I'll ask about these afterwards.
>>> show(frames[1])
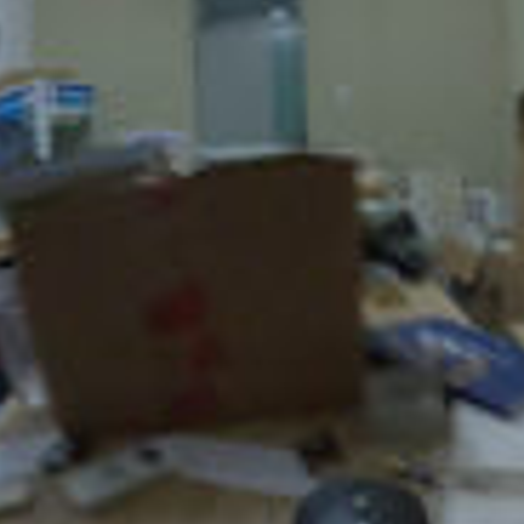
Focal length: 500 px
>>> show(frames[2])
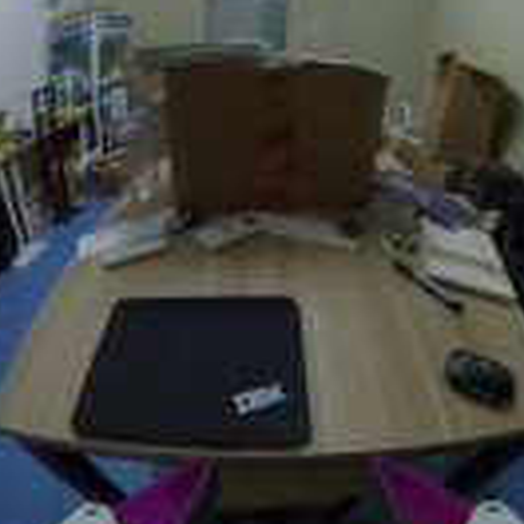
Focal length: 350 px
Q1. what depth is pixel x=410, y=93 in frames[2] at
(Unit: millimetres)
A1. 3243mm

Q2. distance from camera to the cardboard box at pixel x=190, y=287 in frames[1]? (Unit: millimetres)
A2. 547mm

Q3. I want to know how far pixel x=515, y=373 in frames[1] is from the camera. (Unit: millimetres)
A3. 574mm

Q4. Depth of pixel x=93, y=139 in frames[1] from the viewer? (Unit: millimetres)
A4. 3889mm

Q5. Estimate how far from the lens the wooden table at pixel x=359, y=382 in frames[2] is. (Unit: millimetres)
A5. 357mm

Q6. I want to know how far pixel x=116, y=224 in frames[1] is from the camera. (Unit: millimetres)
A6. 534mm

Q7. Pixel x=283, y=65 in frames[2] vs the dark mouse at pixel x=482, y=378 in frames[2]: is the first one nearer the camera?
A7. no

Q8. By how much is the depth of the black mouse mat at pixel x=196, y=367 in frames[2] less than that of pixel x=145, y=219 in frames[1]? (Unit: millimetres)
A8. 161mm

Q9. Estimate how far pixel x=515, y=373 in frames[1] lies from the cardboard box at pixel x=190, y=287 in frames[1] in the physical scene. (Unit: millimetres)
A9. 420mm

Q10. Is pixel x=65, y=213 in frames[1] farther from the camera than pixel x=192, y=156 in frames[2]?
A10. no

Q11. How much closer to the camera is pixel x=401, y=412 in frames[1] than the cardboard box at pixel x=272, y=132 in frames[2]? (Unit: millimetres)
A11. 116mm

